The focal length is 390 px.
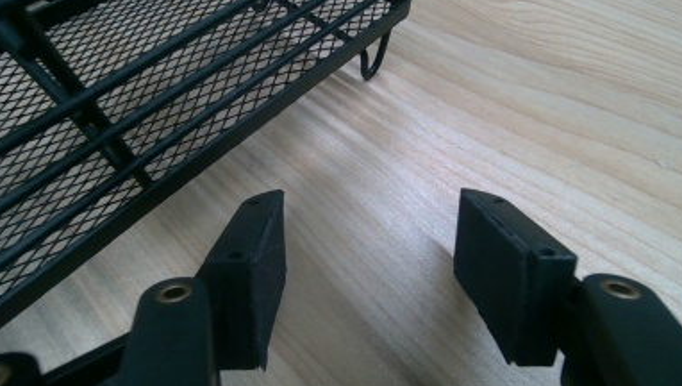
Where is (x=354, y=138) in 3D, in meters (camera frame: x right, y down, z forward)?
(0.005, -0.019, 0.133)

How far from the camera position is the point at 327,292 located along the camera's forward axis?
0.105 meters

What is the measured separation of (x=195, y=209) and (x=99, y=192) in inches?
1.76

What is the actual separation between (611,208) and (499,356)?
0.060m

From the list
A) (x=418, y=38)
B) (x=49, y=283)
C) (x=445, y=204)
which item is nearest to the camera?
(x=49, y=283)

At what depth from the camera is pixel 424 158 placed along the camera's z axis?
0.128 meters

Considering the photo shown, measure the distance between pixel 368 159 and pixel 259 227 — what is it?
60 mm

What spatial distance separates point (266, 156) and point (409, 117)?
52mm

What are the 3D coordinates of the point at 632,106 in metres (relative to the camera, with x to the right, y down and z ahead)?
(0.106, -0.031, 0.140)

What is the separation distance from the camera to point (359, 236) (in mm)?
114

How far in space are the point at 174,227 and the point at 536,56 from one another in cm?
14.8

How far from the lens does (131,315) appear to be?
0.103 m

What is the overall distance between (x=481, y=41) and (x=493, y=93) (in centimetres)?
3.0

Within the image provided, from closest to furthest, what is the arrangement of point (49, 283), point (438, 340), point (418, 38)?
point (49, 283) → point (438, 340) → point (418, 38)

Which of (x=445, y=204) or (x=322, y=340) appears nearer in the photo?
(x=322, y=340)

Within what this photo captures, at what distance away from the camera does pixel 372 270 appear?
0.356 feet

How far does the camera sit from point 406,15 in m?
0.123

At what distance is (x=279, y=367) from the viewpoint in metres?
0.096

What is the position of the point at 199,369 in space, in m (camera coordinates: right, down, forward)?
(-0.017, 0.021, 0.047)

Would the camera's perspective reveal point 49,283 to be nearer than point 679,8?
Yes

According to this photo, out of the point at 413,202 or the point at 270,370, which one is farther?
the point at 413,202

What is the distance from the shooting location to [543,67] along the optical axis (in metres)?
0.151

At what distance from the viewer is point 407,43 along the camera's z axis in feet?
0.519
